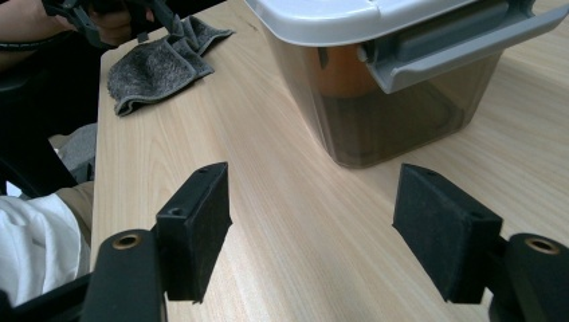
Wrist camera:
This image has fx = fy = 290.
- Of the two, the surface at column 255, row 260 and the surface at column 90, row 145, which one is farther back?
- The surface at column 90, row 145.
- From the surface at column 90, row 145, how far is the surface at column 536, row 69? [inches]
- About 73.4 in.
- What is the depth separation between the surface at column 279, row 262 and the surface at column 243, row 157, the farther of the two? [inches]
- About 3.1 in.
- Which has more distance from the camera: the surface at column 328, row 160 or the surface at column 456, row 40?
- The surface at column 328, row 160.
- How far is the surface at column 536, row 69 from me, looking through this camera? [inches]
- About 10.4 in.
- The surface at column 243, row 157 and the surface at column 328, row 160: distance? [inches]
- About 3.2 in.
